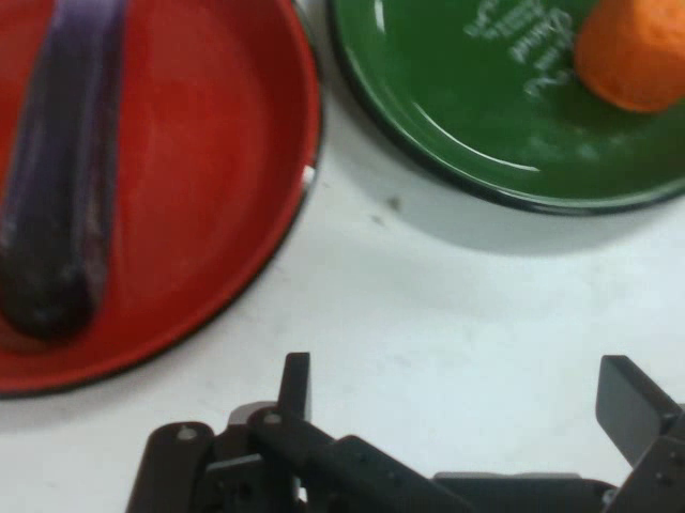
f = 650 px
<question>the camera and pixel [510, 461] less than 20 in apart? Answer in JSON.</question>
<answer>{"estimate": true}</answer>
<question>the camera and pixel [94, 58] less than 20 in apart? Answer in JSON.</question>
<answer>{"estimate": true}</answer>
<question>the camera and pixel [51, 92] less than 6.3 in apart? Answer in JSON.</question>
<answer>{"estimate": false}</answer>
